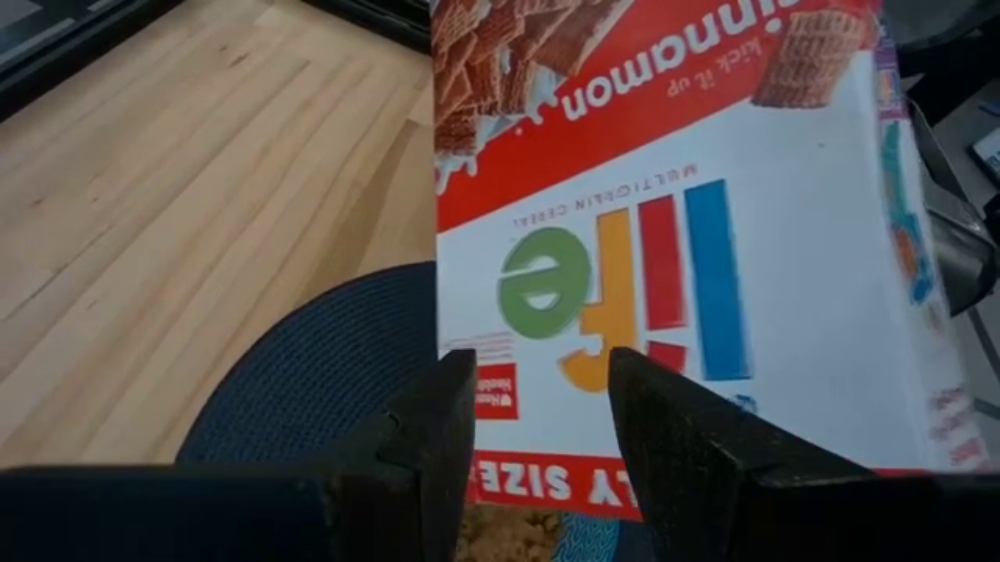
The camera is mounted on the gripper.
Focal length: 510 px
Up or down from the gripper's aim in the wrist cam: how far to the box at column 682, row 220? Measure in inches. Format: JSON Use signs: + is up.
Answer: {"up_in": 0.6}
How far in front of the end effector tip, along its axis, is the box at column 682, row 220? Measure in inches. Format: JSON
Answer: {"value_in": 3.4}
From the wrist camera view, is the box at column 682, row 220 on the gripper's left side? Format: JSON
Answer: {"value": false}
